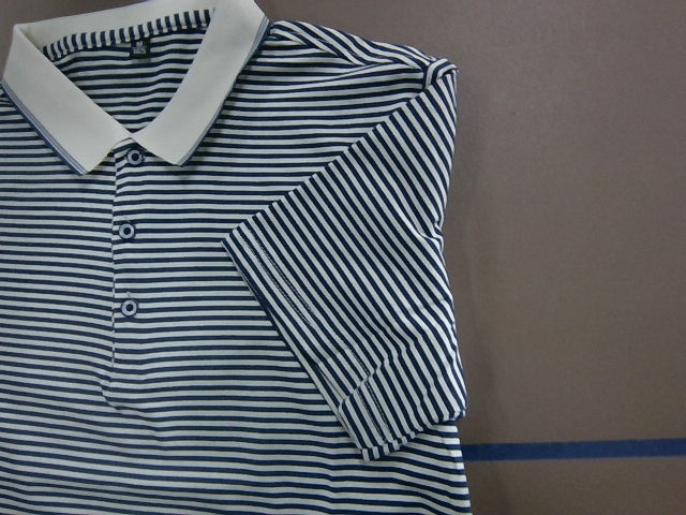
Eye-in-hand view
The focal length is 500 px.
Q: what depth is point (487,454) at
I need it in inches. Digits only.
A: 11.4
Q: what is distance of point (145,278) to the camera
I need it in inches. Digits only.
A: 12.5
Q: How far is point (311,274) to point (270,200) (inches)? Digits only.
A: 2.2
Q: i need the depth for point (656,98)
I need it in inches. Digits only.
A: 11.6
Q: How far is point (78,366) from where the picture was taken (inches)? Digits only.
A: 12.6
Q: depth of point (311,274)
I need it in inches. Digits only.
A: 12.1
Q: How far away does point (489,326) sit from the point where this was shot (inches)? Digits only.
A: 11.6
